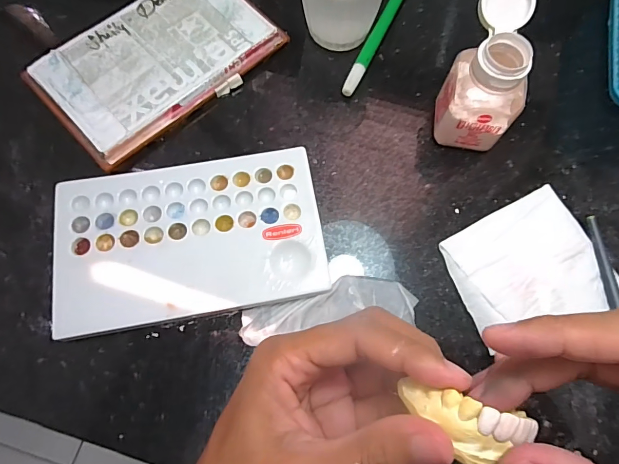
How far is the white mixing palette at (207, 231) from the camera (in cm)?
23.8
